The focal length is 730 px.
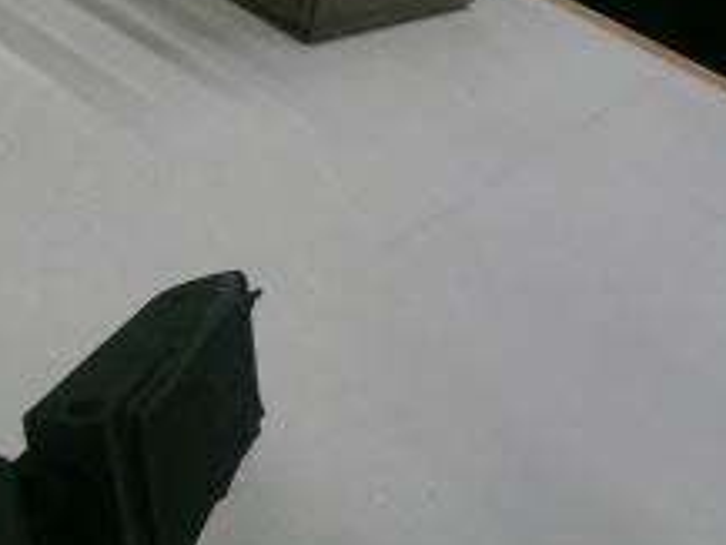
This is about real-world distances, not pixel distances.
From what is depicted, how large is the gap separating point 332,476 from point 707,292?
0.504 feet

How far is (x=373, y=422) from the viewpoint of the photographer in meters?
0.164

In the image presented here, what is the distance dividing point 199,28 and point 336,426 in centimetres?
19.4

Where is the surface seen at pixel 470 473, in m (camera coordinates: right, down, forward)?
(0.024, 0.044, 0.158)

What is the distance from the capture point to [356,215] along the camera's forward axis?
0.223 metres

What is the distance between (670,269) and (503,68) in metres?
0.143

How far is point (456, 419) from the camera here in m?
0.169

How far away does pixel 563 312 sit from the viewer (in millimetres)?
209

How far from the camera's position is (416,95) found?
0.295m

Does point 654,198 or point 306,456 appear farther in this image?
point 654,198

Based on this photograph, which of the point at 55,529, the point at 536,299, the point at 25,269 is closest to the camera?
the point at 55,529

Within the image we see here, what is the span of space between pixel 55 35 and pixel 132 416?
23.2 centimetres

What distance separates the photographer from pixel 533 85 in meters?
0.333

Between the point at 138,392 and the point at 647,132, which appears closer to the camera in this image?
the point at 138,392

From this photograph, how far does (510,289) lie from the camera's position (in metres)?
0.212

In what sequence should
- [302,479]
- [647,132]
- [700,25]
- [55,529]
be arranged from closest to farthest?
1. [55,529]
2. [302,479]
3. [647,132]
4. [700,25]

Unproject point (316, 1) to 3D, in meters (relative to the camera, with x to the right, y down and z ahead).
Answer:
(-0.017, -0.107, 0.295)

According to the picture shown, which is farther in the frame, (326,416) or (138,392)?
(326,416)

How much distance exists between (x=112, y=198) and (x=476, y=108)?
0.512ft

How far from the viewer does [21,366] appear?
15.7 centimetres

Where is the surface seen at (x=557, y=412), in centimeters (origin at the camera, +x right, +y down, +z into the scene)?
(4.9, 3.5, 17.8)

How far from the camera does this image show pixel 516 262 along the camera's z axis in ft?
0.733
